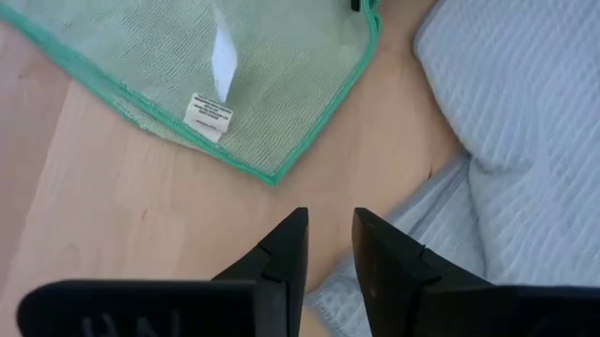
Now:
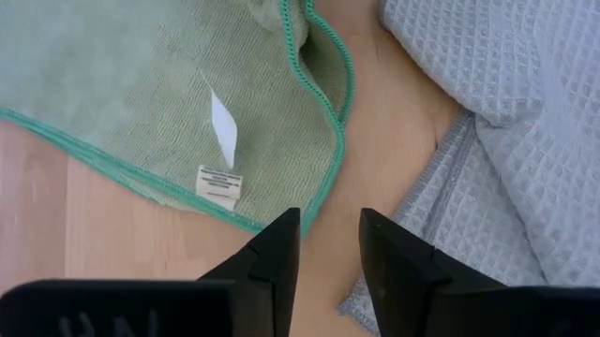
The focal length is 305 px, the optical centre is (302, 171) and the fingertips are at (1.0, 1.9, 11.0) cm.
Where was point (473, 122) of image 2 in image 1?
[468, 163]
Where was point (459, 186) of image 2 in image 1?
[441, 216]
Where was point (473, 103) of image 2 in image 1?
[474, 146]
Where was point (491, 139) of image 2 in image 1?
[480, 182]
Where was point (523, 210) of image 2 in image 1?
[490, 250]
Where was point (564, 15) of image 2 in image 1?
[565, 96]
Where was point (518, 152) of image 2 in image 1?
[501, 199]
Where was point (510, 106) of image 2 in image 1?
[505, 158]
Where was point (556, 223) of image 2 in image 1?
[514, 268]
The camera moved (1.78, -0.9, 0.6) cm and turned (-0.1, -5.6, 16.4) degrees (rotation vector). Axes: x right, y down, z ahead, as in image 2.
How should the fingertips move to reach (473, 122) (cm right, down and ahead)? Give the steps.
In image 1: (468, 163)
Lens distortion: small
Without the rotation = (468, 163) rotated by (0.1, 5.6, -16.4) degrees = (499, 108)
Shift in x = 499 - 473 = 26 px
Pixels from centre = 499 - 302 = 197 px
Depth = (focal length · move right - pixels from centre · move ahead) / shift = (305 · 1.78 - 197 · 0.6) / 26 = (542.9 - 118.2) / 26 = 424.7 / 26 = 16.3 cm
Right of the camera ≈ 9.3 cm
Down from the camera ≈ -2.7 cm
Offset = (right, down, depth) - fingertips = (9.3, -2.7, 16.3) - (1.0, 1.9, 11.0) = (8.3, -4.6, 5.3) cm
Between the fingers? no
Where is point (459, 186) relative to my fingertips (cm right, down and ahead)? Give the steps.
In image 1: (441, 216)
Lens distortion: small
Without the rotation = (441, 216) rotated by (0.1, 5.6, -16.4) degrees = (486, 170)
Shift in x = 486 - 459 = 27 px
Pixels from centre = 486 - 302 = 184 px
Depth = (focal length · move right - pixels from centre · move ahead) / shift = (305 · 1.78 - 184 · 0.6) / 27 = (542.9 - 110.4) / 27 = 432.5 / 27 = 16.0 cm
Right of the camera = (x - centre x) · depth / focal length = (459 - 302) · 16.0 / 305 = 8.2 cm
Down from the camera = (y - centre y) · depth / focal length = (186 - 171) · 16.0 / 305 = 0.8 cm
Offset = (right, down, depth) - fingertips = (8.2, 0.8, 16.0) - (1.0, 1.9, 11.0) = (7.2, -1.1, 5.0) cm
Between the fingers? no
